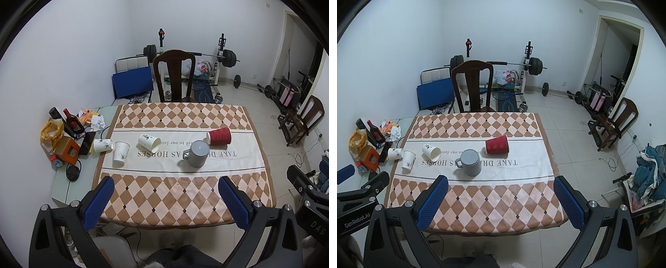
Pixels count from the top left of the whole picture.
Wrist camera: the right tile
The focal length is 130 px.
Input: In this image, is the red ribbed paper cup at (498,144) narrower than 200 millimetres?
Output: Yep.
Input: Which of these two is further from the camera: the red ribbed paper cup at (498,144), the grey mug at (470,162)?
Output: The red ribbed paper cup.
